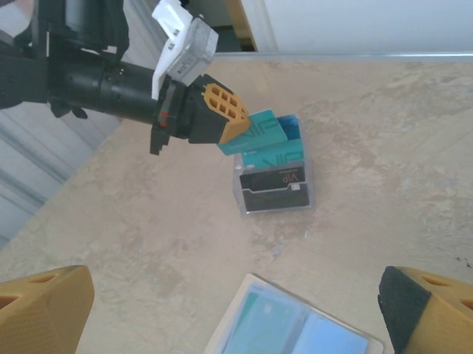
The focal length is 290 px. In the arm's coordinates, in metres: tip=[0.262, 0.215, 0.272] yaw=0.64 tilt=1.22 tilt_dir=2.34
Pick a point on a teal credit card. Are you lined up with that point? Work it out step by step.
Teal credit card: at (264, 132)
Spot straight below the gripper: below the image
Error right in the image ≈ -0.016 m
Error up in the image ≈ 0.233 m
Image right, in the arm's axes = (cos(yaw), sin(yaw)) = (cos(0.64), sin(0.64)) = (0.802, 0.597)
Image up, in the arm's axes = (-sin(yaw), cos(yaw)) = (-0.597, 0.802)
Move = error right * image right + error up * image up = -0.016 * (0.802, 0.597) + 0.233 * (-0.597, 0.802) = (-0.152, 0.177) m
Target = tip + move = (0.262, 0.215) + (-0.152, 0.177) = (0.110, 0.392) m
Length of the move = sqrt((-0.152)^2 + 0.177^2) = 0.233 m
Lined up (within 0.02 m)? 0.233 >= 0.02, so no
